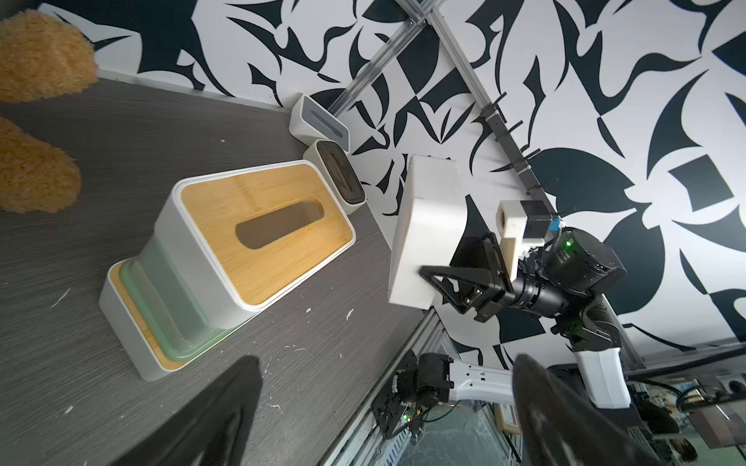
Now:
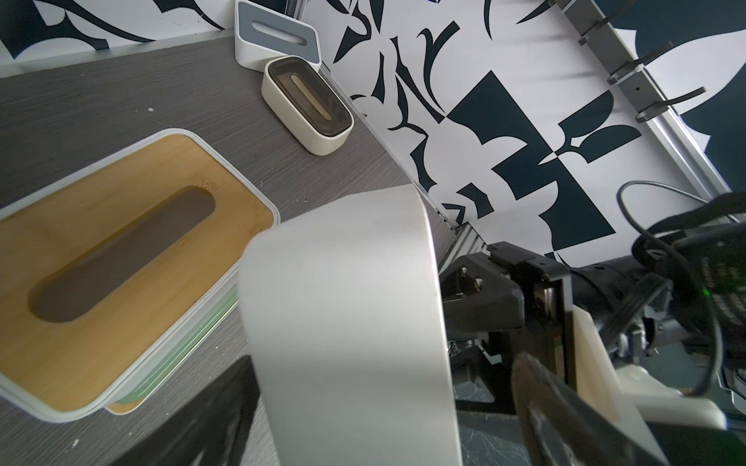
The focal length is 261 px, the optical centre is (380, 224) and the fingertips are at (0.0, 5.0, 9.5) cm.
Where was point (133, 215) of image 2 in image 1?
[285, 202]
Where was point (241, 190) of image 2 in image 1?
[336, 210]
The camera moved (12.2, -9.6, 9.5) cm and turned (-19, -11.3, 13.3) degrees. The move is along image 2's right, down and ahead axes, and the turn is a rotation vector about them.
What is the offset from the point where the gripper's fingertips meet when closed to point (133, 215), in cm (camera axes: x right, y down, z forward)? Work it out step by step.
In image 1: (285, 202)
Lens distortion: small
Corrected for the turn = (285, 202) rotated by (19, 11.3, -13.3) degrees = (323, 131)
Disparity in x = 323 − 133 = 190 px
Pixels from centre = 323 − 380 = -57 px
Depth = (focal length × move right − pixels from centre × move ahead) ÷ disparity = (261 × 12.2 − (-57) × 9.5) ÷ 190 = (3184.2 − (-541.5)) ÷ 190 = 3725.7 ÷ 190 = 19.6 cm
Right of the camera = (x − centre x) × depth ÷ focal length = (133 − 380) × 19.6 ÷ 261 = -18.5 cm
Down from the camera = (y − centre y) × depth ÷ focal length = (215 − 224) × 19.6 ÷ 261 = -0.7 cm
Offset = (right, down, depth) − fingertips = (-18.5, -0.7, 19.6) − (0.0, 5.0, 9.5) = (-18.5, -5.7, 10.1) cm
If I closed now, would that point be between the fingertips? no
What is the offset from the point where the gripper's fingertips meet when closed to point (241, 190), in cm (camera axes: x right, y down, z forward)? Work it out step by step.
In image 1: (336, 210)
Lens distortion: small
Corrected for the turn = (336, 210) rotated by (19, 11.3, -13.3) degrees = (374, 125)
Disparity in x = 374 − 241 = 133 px
Pixels from centre = 374 − 380 = -6 px
Depth = (focal length × move right − pixels from centre × move ahead) ÷ disparity = (261 × 12.2 − (-6) × 9.5) ÷ 133 = (3184.2 − (-57)) ÷ 133 = 3241.2 ÷ 133 = 24.4 cm
Right of the camera ≈ -13.0 cm
Down from the camera ≈ -3.0 cm
Offset = (right, down, depth) − fingertips = (-13.0, -3.0, 24.4) − (0.0, 5.0, 9.5) = (-13.0, -8.0, 14.9) cm
If I closed now, would that point be between the fingertips? no
